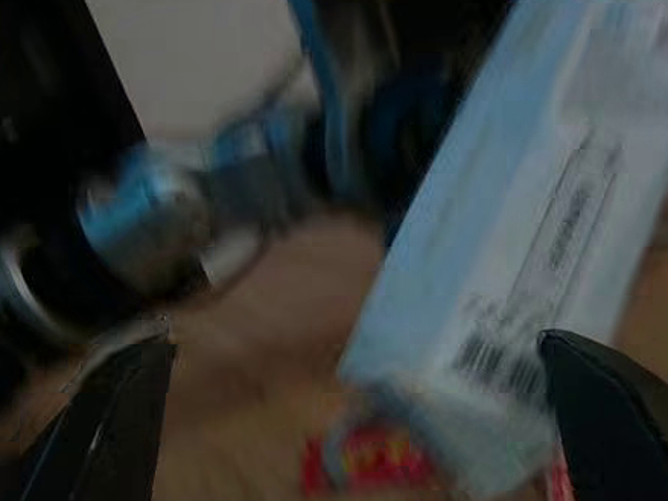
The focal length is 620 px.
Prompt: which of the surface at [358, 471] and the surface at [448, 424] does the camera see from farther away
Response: surface at [358, 471]

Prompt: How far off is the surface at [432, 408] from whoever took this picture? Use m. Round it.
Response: 0.11

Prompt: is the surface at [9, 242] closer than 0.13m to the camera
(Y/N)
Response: N

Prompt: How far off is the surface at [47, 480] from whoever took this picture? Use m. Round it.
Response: 0.07

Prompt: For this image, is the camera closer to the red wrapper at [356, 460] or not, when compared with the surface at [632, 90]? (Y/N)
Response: N

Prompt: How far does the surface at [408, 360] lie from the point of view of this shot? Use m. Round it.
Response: 0.11

